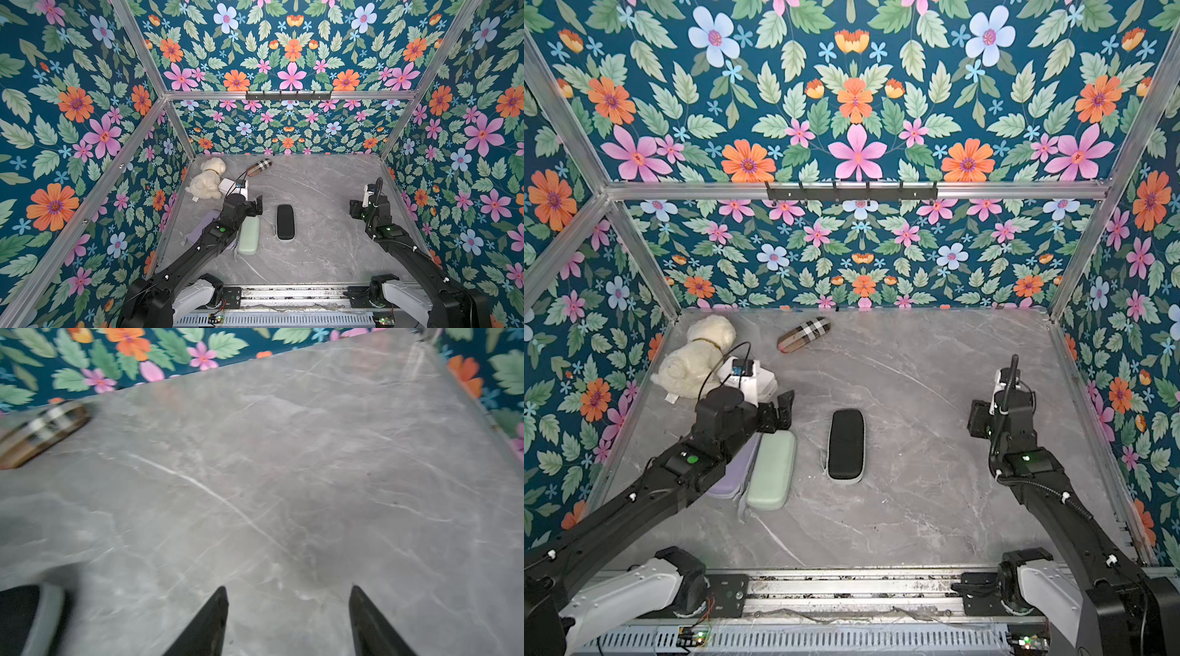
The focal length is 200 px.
If I'm looking through this camera, how far away is point (41,550) (centimetres)? 32.1
What depth does the camera see point (362,489) at (centimetres)? 24.4
Which sits further from the lens, point (74,643) or point (79,414)? point (79,414)
Where along the depth axis is point (165,503), counting from the camera (centimetres)? 30.6
Can you tell how far point (183,553) is from the camera (centimetres)? 26.7
Point (183,553) from point (79,414), distance (centimetres)? 35.7
